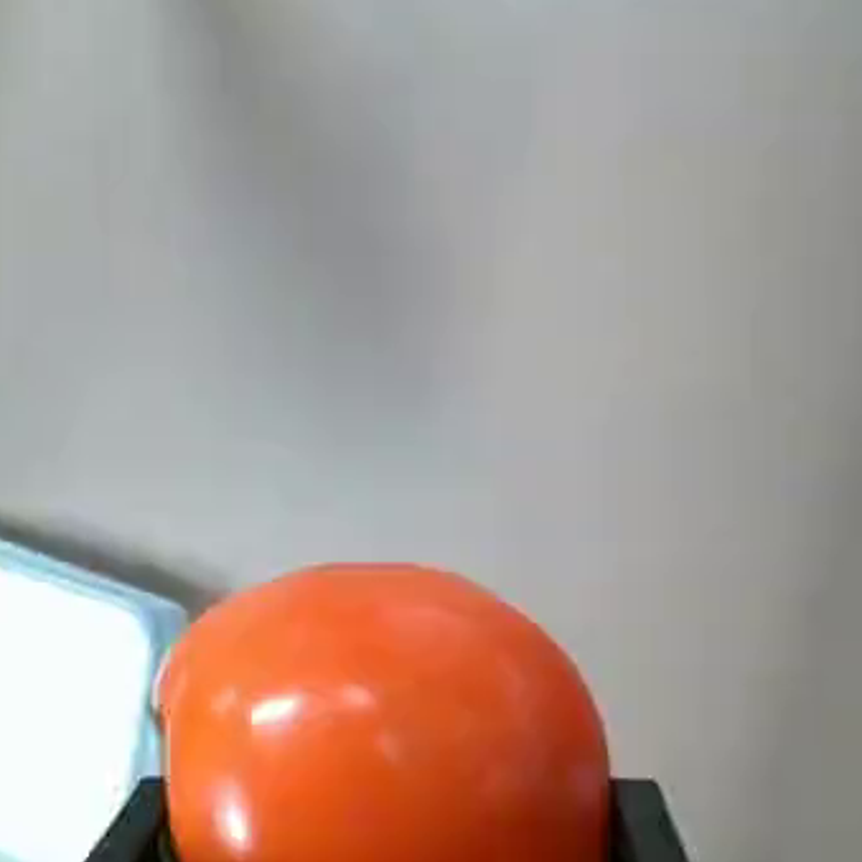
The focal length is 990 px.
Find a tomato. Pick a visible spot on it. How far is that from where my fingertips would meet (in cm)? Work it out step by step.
Where the fingertips would meet: pixel (404, 809), depth ≈ 15.6 cm
Tomato: pixel (390, 746), depth ≈ 12.4 cm
Ahead = object depth − fingertip depth = 12.4 − 15.6 = -3.2 cm
Right of the fingertips ≈ 0.0 cm
Down from the fingertips ≈ -1.9 cm
Straight-line distance = √(ahead² + right² + down²) = √((-3.2)² + 0.0² + (-1.9)²) = 3.7 cm
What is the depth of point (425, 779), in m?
0.124
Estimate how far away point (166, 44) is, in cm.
47.4
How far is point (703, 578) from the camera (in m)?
0.365
